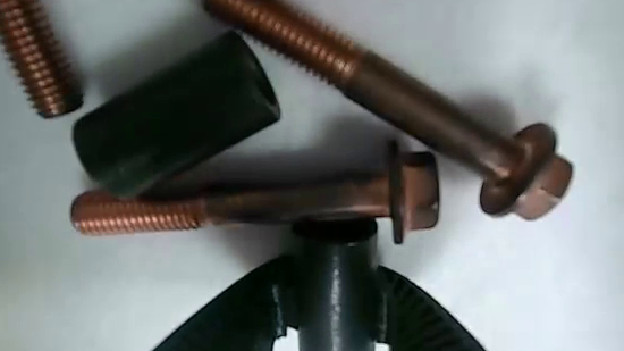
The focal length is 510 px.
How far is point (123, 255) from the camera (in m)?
0.113
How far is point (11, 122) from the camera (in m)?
0.100
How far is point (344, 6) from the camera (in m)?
0.091
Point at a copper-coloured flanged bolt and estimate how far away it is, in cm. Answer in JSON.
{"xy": [268, 202], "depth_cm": 10.3}
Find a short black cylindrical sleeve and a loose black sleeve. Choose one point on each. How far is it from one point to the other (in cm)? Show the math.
Short black cylindrical sleeve: at (337, 311), depth ≈ 10.4 cm
Loose black sleeve: at (177, 114), depth ≈ 8.7 cm
Offset in the image plane ≈ 4.6 cm
Depth offset = 10.4 − 8.7 = 1.7 cm
Distance = √(offset in the image plane² + depth offset²) = √(4.6² + 1.7²) = 4.9 cm
